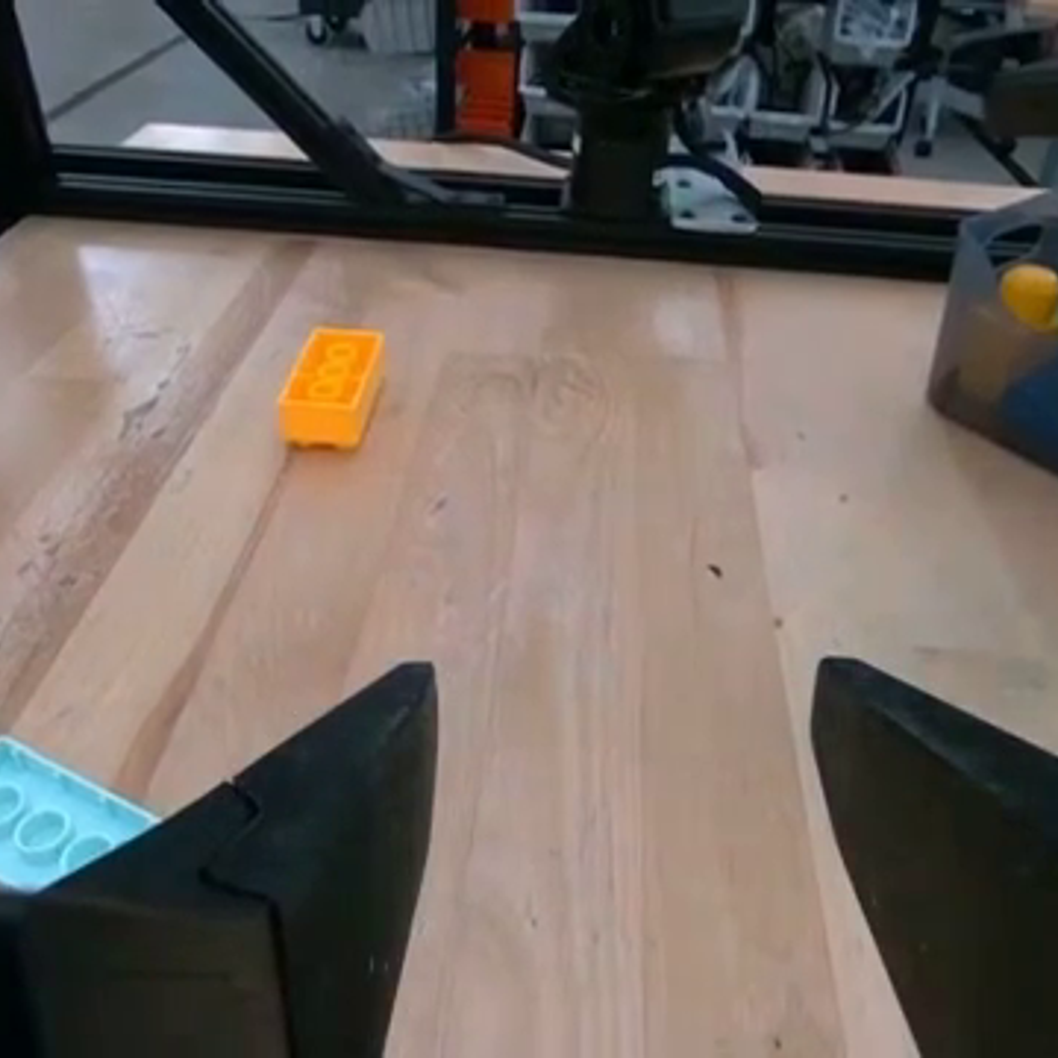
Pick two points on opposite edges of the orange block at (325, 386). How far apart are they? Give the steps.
Physical size: about 3.9 cm
Endpoints: (287, 384), (378, 391)
Size in the image = sqrt((378 - 287)^2 + (391 - 384)^2) = 91 px
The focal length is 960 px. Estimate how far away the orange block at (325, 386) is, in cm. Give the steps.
Depth = focal length * physical size / size in the image = 960 * 3.9 / 91 = 41.1 cm
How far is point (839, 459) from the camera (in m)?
0.411
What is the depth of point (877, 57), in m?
1.970
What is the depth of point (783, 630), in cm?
32.8
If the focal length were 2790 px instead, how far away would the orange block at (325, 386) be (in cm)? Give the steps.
Depth = focal length * physical size / size in the image = 2790 * 3.9 / 91 = 119.6 cm
